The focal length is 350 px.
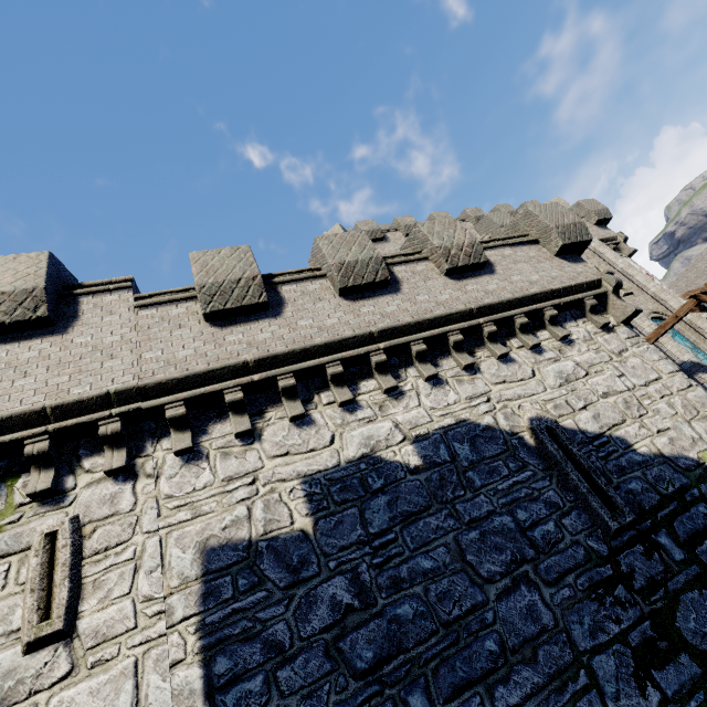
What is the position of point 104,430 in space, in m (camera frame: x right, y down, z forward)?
(-4.09, 1.26, 5.80)

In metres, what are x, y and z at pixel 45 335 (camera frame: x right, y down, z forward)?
(-5.82, -0.35, 6.69)

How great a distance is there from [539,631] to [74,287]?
10.5 meters

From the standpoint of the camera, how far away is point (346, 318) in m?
7.94

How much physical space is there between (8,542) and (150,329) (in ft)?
12.7

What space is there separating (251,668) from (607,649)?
195 inches

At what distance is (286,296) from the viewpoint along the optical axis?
817cm

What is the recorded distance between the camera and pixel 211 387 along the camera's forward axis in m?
6.50

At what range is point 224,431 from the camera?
6457 mm

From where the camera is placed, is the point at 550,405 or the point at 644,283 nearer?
the point at 550,405

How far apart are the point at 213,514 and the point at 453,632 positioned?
3.91 m

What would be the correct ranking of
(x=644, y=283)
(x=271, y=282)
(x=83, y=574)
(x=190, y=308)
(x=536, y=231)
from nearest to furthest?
1. (x=83, y=574)
2. (x=190, y=308)
3. (x=271, y=282)
4. (x=536, y=231)
5. (x=644, y=283)

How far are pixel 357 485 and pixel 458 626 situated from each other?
2.41 meters

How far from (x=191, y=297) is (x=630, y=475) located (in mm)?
9635

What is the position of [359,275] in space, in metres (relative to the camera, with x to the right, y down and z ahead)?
(0.14, -1.85, 8.41)

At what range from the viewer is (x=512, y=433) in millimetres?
7129

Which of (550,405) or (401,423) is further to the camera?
(550,405)

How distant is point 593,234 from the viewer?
66.6ft

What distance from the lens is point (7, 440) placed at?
17.9 feet

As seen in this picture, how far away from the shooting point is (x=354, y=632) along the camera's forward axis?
4840 mm

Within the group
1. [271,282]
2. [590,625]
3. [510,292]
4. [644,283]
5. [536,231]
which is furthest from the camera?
[644,283]

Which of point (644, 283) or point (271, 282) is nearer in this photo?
point (271, 282)

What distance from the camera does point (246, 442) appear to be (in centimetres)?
637
